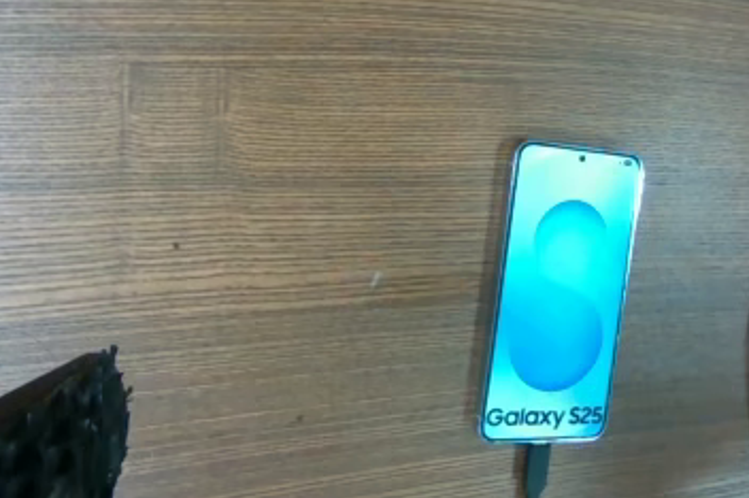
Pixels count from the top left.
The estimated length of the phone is 15 cm.
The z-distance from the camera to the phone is 34 cm.
